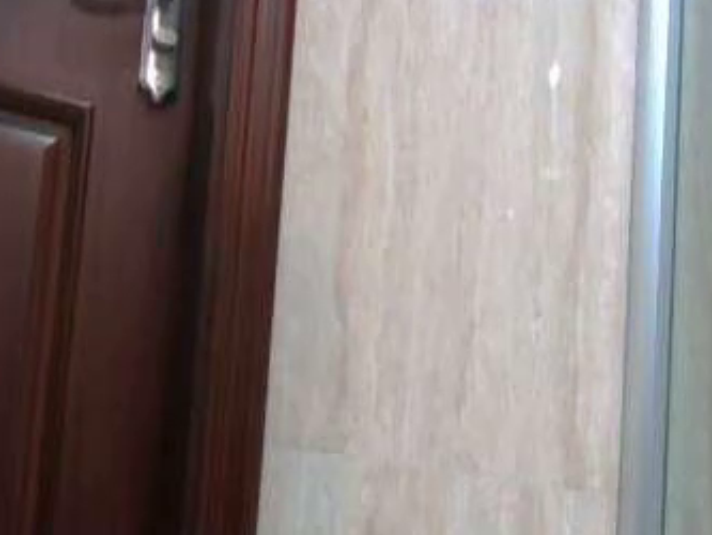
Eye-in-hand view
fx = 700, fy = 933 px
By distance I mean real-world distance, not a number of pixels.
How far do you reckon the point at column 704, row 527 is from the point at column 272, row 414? 631mm
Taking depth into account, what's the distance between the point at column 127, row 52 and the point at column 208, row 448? 358mm
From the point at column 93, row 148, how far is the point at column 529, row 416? 562mm
